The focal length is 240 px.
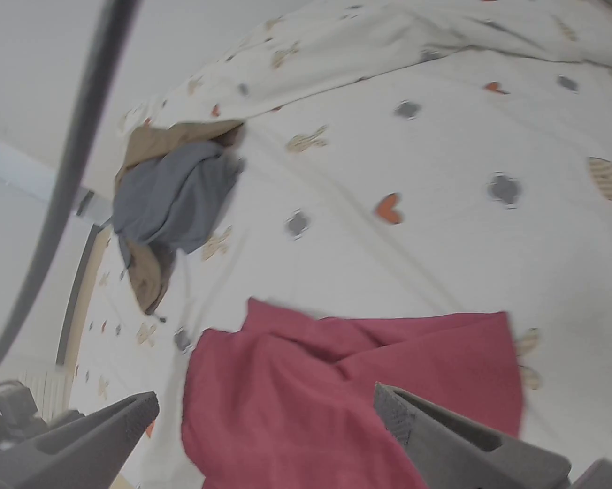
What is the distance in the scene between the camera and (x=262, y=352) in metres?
0.220

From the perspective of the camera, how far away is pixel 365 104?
15.94 inches

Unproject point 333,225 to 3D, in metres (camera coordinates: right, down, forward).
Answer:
(0.037, -0.025, 0.329)

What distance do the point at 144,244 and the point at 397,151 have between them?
0.480 meters

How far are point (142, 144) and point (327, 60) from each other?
17.13 inches

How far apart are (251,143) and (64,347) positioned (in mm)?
3084

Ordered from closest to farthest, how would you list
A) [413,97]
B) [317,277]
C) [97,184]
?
1. [317,277]
2. [413,97]
3. [97,184]

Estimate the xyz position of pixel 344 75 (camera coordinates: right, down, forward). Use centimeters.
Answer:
(8.5, -33.8, 44.8)

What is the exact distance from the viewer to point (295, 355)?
20.8cm

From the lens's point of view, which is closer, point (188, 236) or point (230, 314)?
point (230, 314)

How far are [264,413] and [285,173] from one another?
36.1cm

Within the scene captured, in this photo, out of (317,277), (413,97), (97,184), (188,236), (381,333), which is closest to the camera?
(381,333)

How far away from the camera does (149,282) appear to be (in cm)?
47.3

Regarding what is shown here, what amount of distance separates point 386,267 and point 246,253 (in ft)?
0.717

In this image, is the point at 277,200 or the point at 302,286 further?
the point at 277,200

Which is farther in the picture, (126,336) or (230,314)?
(126,336)

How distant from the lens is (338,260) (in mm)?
304

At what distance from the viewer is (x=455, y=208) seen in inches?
10.38

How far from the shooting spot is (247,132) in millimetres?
544

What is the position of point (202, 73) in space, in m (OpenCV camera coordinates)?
(-0.336, -0.617, 0.727)

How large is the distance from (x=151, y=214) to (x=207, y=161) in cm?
14.9

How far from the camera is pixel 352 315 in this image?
26.6 cm

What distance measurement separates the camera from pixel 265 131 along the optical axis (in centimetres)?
51.1
